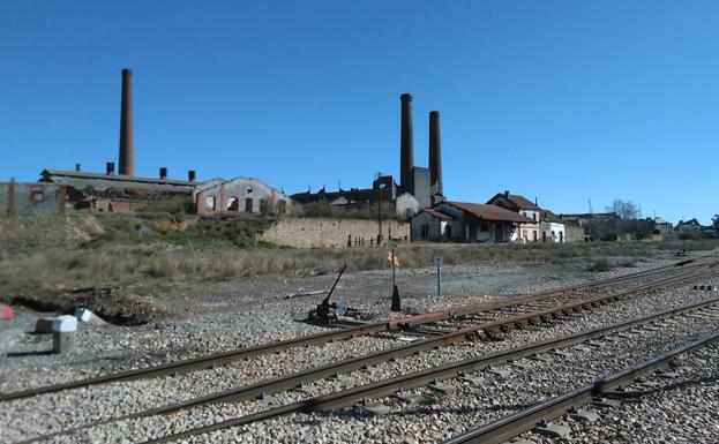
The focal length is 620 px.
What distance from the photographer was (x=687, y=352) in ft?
31.6

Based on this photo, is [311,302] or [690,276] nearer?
[311,302]

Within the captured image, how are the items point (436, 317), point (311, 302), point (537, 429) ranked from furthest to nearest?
1. point (311, 302)
2. point (436, 317)
3. point (537, 429)

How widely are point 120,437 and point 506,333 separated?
7.87m

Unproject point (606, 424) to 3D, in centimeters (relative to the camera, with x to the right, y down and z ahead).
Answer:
(247, 203, 620)

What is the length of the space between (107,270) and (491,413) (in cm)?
2140

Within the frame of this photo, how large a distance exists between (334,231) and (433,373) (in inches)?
1924

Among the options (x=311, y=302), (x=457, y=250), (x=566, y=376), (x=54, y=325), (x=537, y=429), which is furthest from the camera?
(x=457, y=250)

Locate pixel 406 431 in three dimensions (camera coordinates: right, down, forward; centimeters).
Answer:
(45, 200, 589)

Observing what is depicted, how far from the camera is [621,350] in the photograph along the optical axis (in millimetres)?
10125

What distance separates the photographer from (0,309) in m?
14.2

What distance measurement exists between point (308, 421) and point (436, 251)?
37.3 m

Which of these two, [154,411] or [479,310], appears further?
[479,310]

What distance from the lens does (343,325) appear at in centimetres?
1288

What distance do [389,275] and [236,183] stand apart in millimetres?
43940

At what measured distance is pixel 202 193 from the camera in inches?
2442

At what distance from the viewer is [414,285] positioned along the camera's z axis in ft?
75.6

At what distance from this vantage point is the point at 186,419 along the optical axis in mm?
6254

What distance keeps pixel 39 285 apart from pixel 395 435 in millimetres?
15516

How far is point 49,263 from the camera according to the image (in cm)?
2419

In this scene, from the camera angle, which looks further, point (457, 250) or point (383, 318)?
point (457, 250)

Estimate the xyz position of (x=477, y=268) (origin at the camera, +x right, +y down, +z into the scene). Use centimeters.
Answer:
(625, 245, 3291)

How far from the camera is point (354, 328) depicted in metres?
11.6
